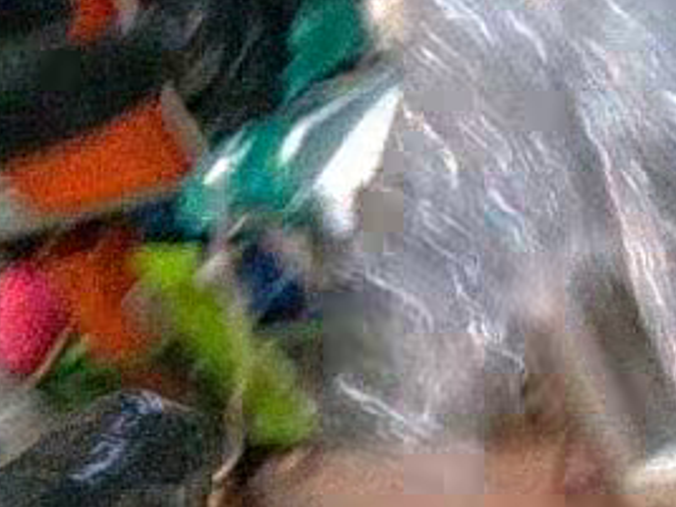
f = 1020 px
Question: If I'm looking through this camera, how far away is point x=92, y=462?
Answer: approx. 8.2 centimetres

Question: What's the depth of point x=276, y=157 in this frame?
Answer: approx. 97.9 centimetres

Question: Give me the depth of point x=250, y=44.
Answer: approx. 100.6 centimetres

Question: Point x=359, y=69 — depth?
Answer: approx. 100.9 centimetres

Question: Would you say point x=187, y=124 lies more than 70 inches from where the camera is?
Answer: no

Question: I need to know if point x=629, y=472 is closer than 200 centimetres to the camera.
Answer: yes

